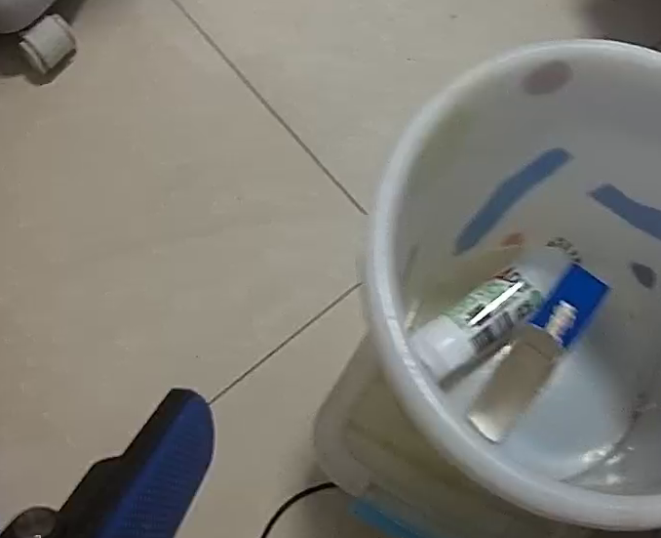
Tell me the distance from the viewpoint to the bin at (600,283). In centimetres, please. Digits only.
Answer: 32.6
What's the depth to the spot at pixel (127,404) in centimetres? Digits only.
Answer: 48.2
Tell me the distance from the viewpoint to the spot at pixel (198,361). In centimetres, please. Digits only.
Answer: 49.2
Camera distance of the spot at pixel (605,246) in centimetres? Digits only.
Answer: 32.6
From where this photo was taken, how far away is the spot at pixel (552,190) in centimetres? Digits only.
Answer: 30.7
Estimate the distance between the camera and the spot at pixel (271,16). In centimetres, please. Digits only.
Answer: 61.4
